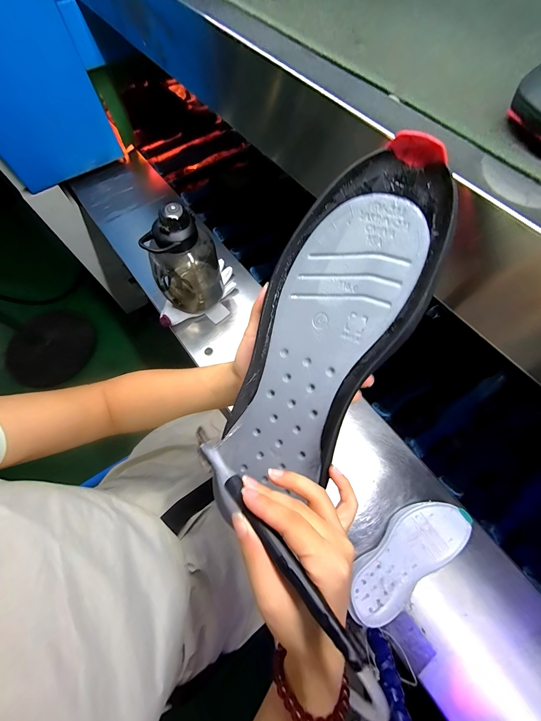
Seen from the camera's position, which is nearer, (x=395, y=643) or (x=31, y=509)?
(x=31, y=509)

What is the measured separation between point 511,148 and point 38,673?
459 millimetres

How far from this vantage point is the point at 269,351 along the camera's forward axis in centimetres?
26.1

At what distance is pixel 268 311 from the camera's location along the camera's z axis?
10.12 inches

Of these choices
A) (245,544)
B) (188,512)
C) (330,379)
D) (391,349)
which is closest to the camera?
(245,544)

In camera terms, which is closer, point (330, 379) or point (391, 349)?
point (391, 349)

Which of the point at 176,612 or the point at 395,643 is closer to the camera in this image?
the point at 176,612

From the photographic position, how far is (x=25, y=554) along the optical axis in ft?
0.53

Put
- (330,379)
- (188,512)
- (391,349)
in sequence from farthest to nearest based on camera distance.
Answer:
(188,512), (330,379), (391,349)

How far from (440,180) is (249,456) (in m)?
0.28

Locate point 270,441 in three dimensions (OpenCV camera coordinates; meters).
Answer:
(0.000, 0.080, 0.268)

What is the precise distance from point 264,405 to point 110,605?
0.18m

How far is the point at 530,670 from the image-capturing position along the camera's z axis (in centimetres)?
39.3

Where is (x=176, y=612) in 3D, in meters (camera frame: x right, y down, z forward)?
(-0.085, 0.228, 0.243)

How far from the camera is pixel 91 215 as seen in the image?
2.437 ft

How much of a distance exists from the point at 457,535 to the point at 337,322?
44.1cm

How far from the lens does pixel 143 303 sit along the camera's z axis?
125.3cm

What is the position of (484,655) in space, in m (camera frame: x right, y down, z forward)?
(0.321, 0.443, 0.405)

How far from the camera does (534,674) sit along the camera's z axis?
1.281 ft

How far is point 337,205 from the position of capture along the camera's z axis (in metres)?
0.22

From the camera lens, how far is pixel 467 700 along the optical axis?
0.38 m

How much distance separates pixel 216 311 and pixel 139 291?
0.73m

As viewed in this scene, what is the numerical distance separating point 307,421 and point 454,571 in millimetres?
437
